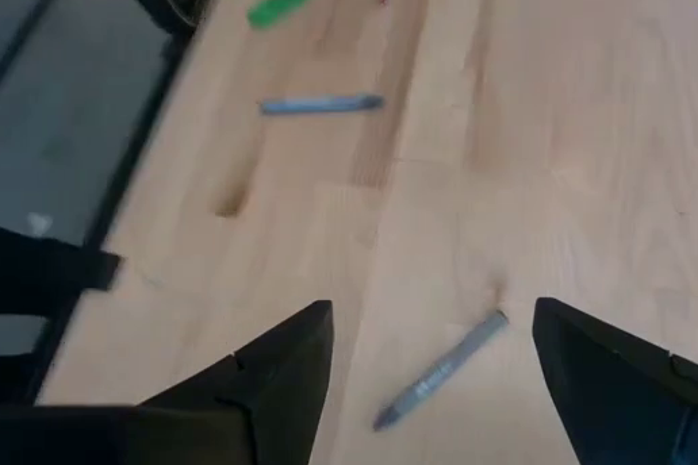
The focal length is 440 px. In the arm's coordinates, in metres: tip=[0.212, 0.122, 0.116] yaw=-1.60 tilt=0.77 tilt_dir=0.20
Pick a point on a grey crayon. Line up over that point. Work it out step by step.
Grey crayon: pixel (449, 362)
Spot straight below the gripper: (461, 368)
Error right in the picture ≈ -0.006 m
Error up in the picture ≈ 0.003 m
Picture right, in the arm's axes = (cos(yaw), sin(yaw)) = (cos(-1.60), sin(-1.60)) = (-0.029, -1.000)
Picture up, in the arm's axes = (-sin(yaw), cos(yaw)) = (1.000, -0.029)
Move = error right × picture right + error up × picture up = -0.006 × (-0.029, -1.000) + 0.003 × (1.000, -0.029) = (0.003, 0.006) m
Goal = tip + move = (0.212, 0.122) + (0.003, 0.006) = (0.215, 0.128) m
Length of the move = √(0.003² + 0.006²) = 0.007 m
Already lined up (within 0.02 m)? 0.007 < 0.02, so yes
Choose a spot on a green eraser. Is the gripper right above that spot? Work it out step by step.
Green eraser: pixel (267, 16)
Spot straight below the gripper: (461, 368)
Error right in the picture ≈ -0.135 m
Error up in the picture ≈ 0.266 m
Picture right, in the arm's axes = (cos(yaw), sin(yaw)) = (cos(-1.60), sin(-1.60)) = (-0.029, -1.000)
Picture up, in the arm's axes = (-sin(yaw), cos(yaw)) = (1.000, -0.029)
Move = error right × picture right + error up × picture up = -0.135 × (-0.029, -1.000) + 0.266 × (1.000, -0.029) = (0.270, 0.127) m
Goal = tip + move = (0.212, 0.122) + (0.270, 0.127) = (0.482, 0.249) m
Length of the move = √(0.270² + 0.127²) = 0.298 m
Lined up (within 0.02 m)? 0.298 ≥ 0.02, so no
